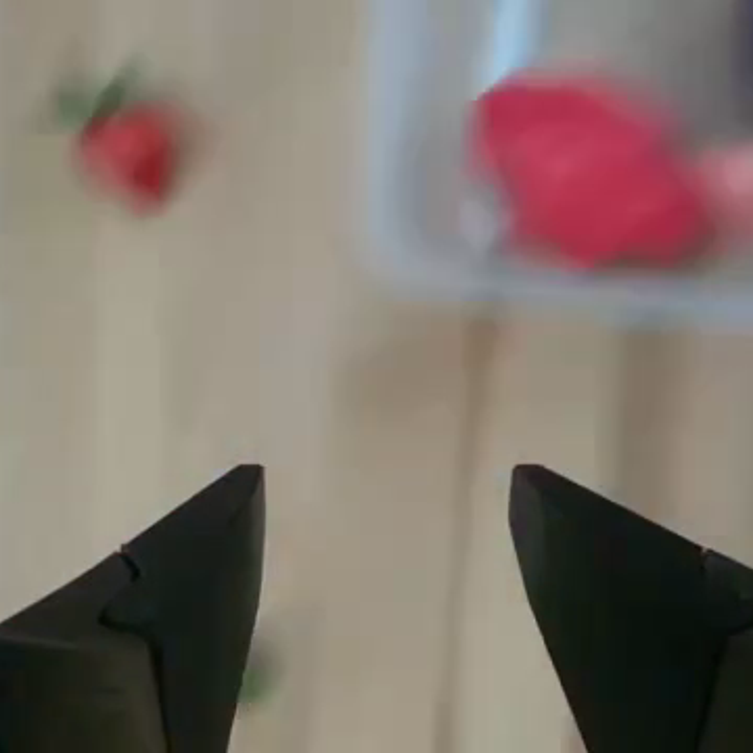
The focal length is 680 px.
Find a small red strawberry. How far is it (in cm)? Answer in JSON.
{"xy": [128, 124], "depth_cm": 21.6}
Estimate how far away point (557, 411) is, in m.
0.229
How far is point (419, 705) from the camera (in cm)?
25.1
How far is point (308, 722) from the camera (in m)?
0.260
